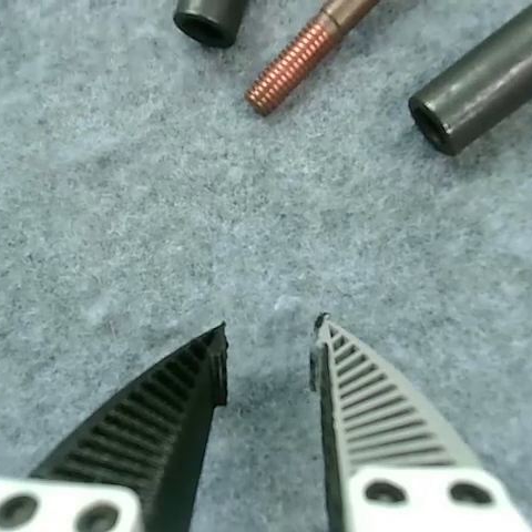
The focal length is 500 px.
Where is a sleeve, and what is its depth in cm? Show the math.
Location: (493, 77)
Endpoints: (473, 48), (519, 107)
Apparent size = √((519 - 473)² + (107 - 48)²) = 75 px
True size ≈ 1.7 cm
Depth = focal length × true size / apparent size = 500 × 1.7 / 75 = 11.3 cm
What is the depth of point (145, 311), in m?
0.15
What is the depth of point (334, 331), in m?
0.12
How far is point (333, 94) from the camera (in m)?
0.14
